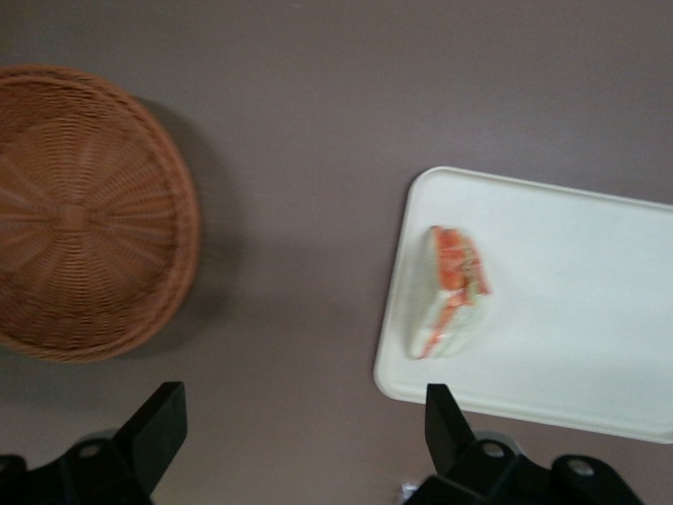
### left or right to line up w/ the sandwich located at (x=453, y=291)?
right

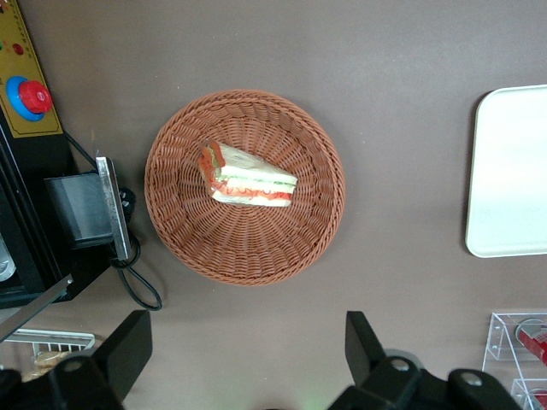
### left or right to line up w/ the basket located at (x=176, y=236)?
left

